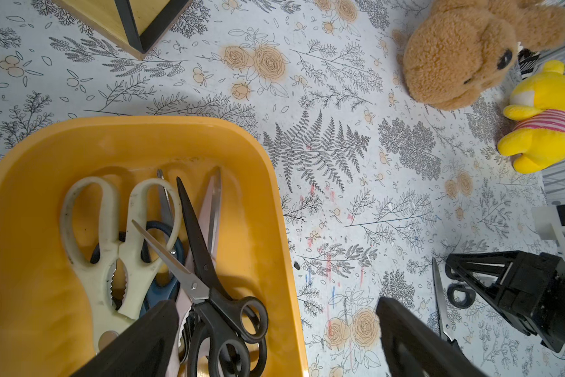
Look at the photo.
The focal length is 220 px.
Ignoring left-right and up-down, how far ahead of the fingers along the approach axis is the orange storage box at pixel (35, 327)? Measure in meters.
Still 0.016m.

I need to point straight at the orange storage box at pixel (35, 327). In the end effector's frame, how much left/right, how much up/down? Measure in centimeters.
It's 13.9cm to the left and 4.0cm down in the gripper's frame.

